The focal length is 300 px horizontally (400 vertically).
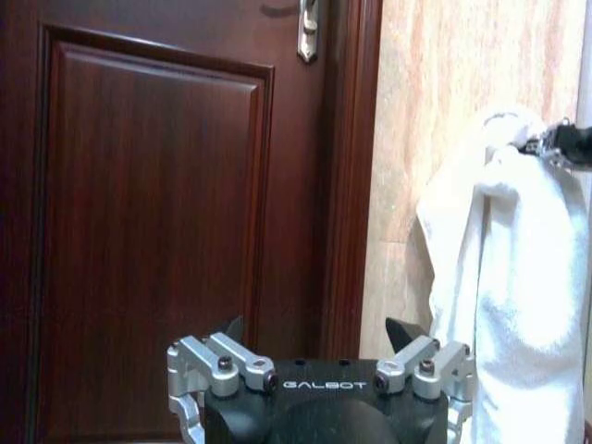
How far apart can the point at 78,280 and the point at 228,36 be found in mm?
464

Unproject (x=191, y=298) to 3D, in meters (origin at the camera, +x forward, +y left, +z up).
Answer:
(0.616, 0.229, -0.112)

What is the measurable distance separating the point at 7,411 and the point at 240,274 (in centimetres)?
46.9

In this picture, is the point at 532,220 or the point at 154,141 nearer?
the point at 532,220

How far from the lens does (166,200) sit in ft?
1.963

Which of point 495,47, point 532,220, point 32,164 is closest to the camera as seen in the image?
point 532,220

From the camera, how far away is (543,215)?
46.9 cm

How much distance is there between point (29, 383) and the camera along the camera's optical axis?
0.569m

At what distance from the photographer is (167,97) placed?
59.0 centimetres

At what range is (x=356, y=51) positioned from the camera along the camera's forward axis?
1.807ft

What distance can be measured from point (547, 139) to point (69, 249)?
32.76 inches

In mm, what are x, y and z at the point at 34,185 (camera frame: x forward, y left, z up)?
(551, 495, 55)

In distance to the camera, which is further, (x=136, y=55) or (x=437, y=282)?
(x=136, y=55)

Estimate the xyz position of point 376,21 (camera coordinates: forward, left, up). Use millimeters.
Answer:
(552, -134, 280)

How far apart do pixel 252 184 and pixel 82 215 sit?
0.326m

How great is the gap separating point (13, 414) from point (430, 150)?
0.887m

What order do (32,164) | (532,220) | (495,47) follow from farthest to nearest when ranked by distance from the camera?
(495,47)
(32,164)
(532,220)

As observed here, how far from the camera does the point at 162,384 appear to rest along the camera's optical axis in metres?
0.620

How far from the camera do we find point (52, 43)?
1.795 ft

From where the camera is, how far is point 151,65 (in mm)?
581

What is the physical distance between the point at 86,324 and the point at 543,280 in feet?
2.626

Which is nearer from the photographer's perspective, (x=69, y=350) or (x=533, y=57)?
(x=69, y=350)

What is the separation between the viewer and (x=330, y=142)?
0.588 m
